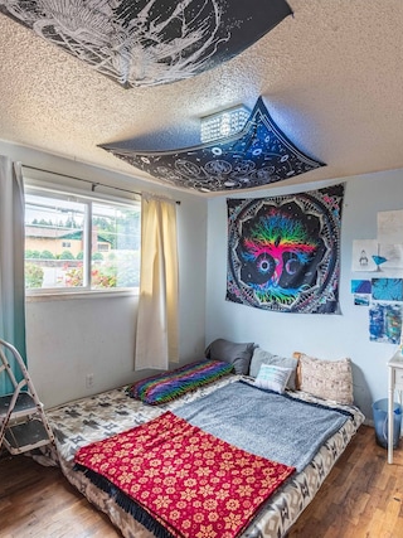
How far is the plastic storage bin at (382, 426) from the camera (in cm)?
234.8
